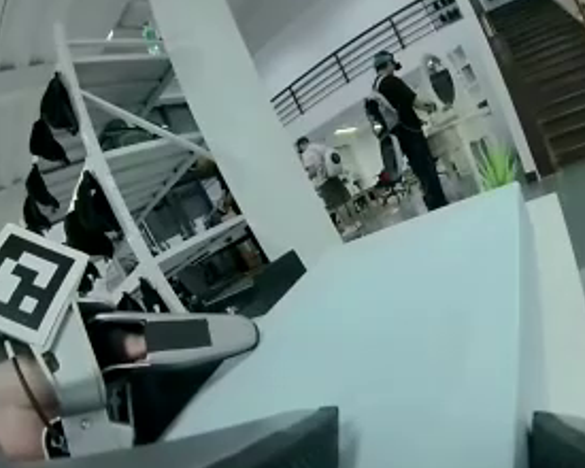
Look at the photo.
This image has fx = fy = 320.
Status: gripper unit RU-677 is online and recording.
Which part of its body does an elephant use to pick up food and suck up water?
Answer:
An elephant uses its trunk.
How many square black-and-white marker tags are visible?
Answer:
Just one
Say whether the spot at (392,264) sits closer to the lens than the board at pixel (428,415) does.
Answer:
no
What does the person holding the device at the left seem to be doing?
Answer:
Operating a hand-held gripper
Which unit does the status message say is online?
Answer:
RU-677
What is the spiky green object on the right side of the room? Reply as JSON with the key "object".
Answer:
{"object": "plant"}
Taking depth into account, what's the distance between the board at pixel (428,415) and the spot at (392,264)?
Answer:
9.8 centimetres
